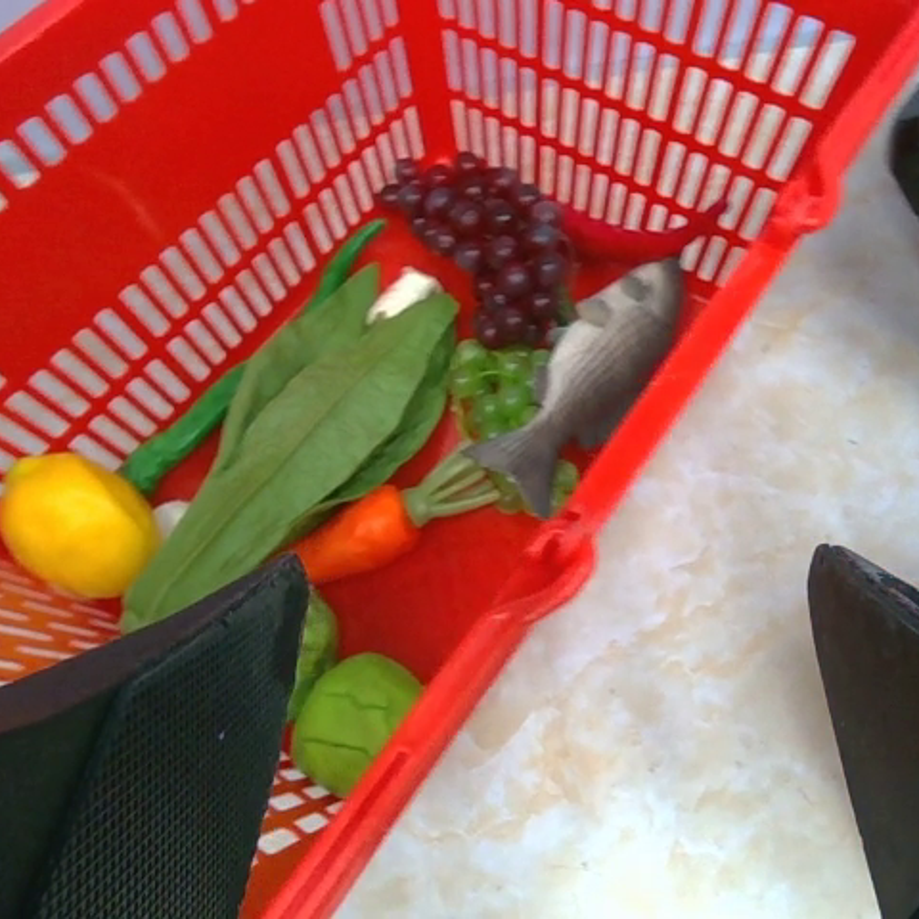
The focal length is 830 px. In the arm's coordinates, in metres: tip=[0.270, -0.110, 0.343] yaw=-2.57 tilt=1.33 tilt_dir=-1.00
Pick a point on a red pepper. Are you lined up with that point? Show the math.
Red pepper: pixel (602, 240)
Where the gripper would land, going straight down: (557, 768)
Gap right in the image ≈ 0.026 m
Gap up in the image ≈ 0.317 m
Image right, in the arm's axes = (cos(yaw), sin(yaw)) = (cos(-2.57), sin(-2.57)) = (-0.841, -0.541)
Image up, in the arm's axes = (-sin(yaw), cos(yaw)) = (0.541, -0.841)
Move = gap right × image right + gap up × image up = 0.026 × (-0.841, -0.541) + 0.317 × (0.541, -0.841) = (0.150, -0.281) m
New position = tip + move = (0.270, -0.110) + (0.150, -0.281) = (0.420, -0.391) m
Length of the move = √(0.150² + (-0.281)²) = 0.319 m
Lined up (within 0.02 m)? 0.319 ≥ 0.02, so no
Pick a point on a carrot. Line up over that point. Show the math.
Carrot: pixel (366, 537)
Where the gripper would land, going straight down: (557, 768)
Gap right in the image ≈ -0.105 m
Gap up in the image ≈ 0.113 m
Image right, in the arm's axes = (cos(yaw), sin(yaw)) = (cos(-2.57), sin(-2.57)) = (-0.841, -0.541)
Image up, in the arm's axes = (-sin(yaw), cos(yaw)) = (0.541, -0.841)
Move = gap right × image right + gap up × image up = -0.105 × (-0.841, -0.541) + 0.113 × (0.541, -0.841) = (0.149, -0.038) m
New position = tip + move = (0.270, -0.110) + (0.149, -0.038) = (0.419, -0.148) m
Length of the move = √(0.149² + (-0.038)²) = 0.154 m
Lined up before the move (within 0.02 m)? 0.154 ≥ 0.02, so no
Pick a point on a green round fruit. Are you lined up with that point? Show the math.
Green round fruit: pixel (366, 690)
Where the gripper would land, going straight down: (557, 768)
Gap right in the image ≈ -0.091 m
Gap up in the image ≈ 0.027 m
Image right, in the arm's axes = (cos(yaw), sin(yaw)) = (cos(-2.57), sin(-2.57)) = (-0.841, -0.541)
Image up, in the arm's axes = (-sin(yaw), cos(yaw)) = (0.541, -0.841)
Move = gap right × image right + gap up × image up = -0.091 × (-0.841, -0.541) + 0.027 × (0.541, -0.841) = (0.091, 0.027) m
New position = tip + move = (0.270, -0.110) + (0.091, 0.027) = (0.361, -0.083) m
Length of the move = √(0.091² + 0.027²) = 0.095 m
Lined up (within 0.02 m)? 0.095 ≥ 0.02, so no
